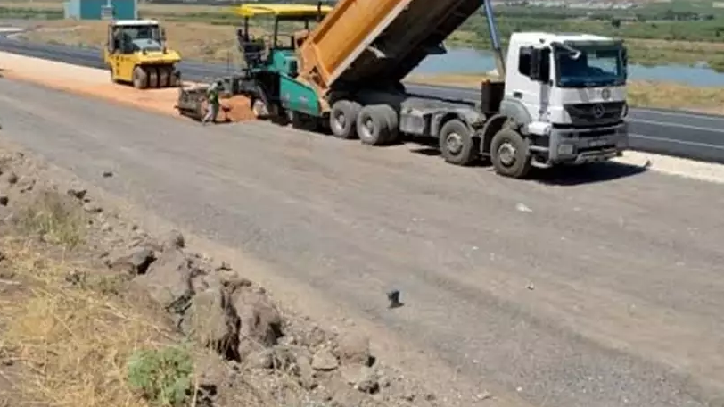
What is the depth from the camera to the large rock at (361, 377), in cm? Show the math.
Opposite edges: (339, 371), (378, 380)
Physical span across the line of sight ≈ 37.1 cm
Span in the image = √((378 − 339)² + (380 − 371)²) = 40 px
Focal length ≈ 940 px
Distance = focal length × physical span ÷ span in the image = 940 × 37.1 ÷ 40 = 871.9 cm
